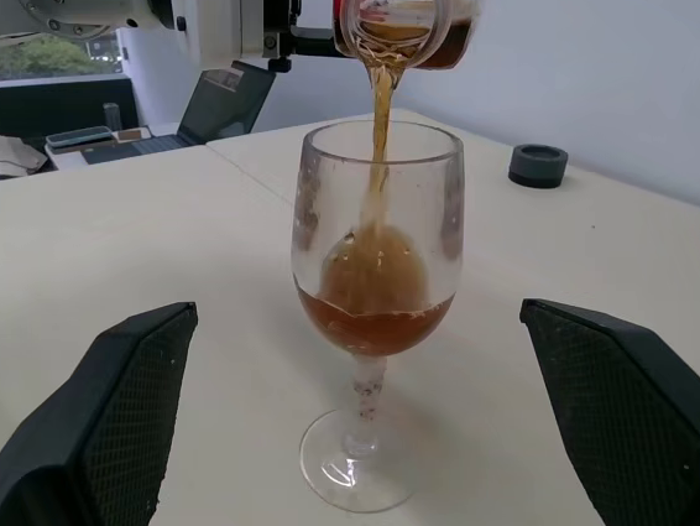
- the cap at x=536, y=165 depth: 0.59 meters
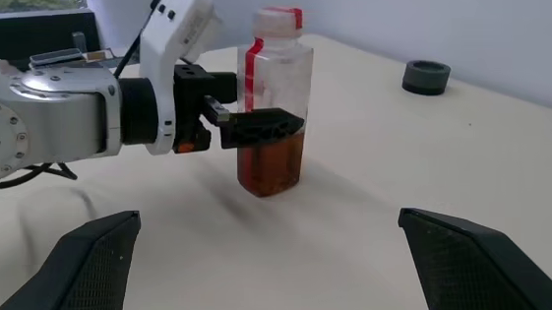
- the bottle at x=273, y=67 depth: 0.32 meters
